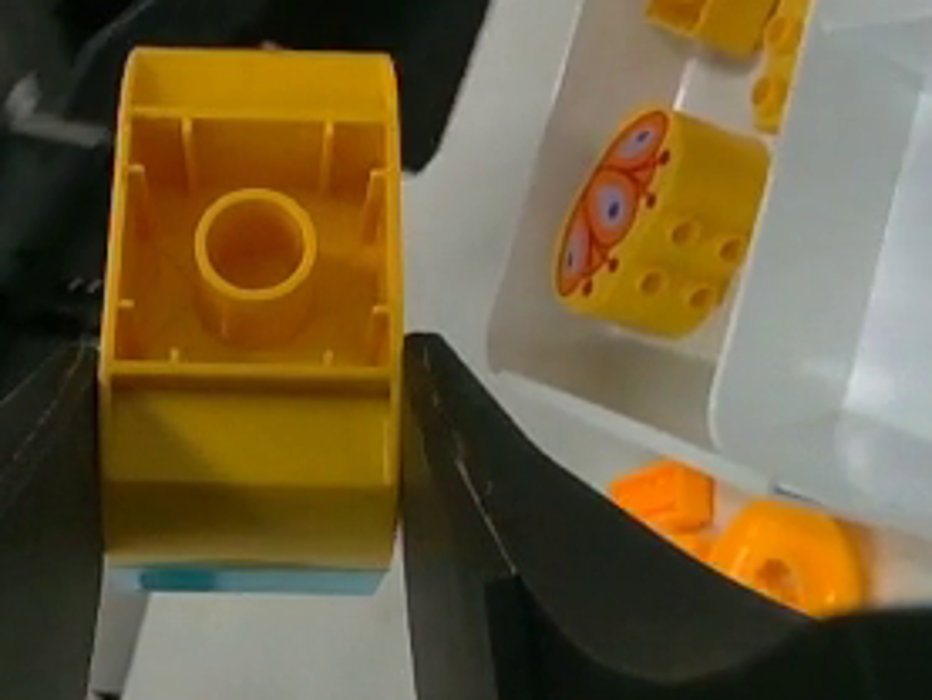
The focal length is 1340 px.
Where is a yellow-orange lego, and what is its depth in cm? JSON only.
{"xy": [254, 210], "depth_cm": 14.7}
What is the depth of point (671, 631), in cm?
6.9
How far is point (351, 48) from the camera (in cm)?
26.3
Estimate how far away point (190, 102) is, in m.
0.153
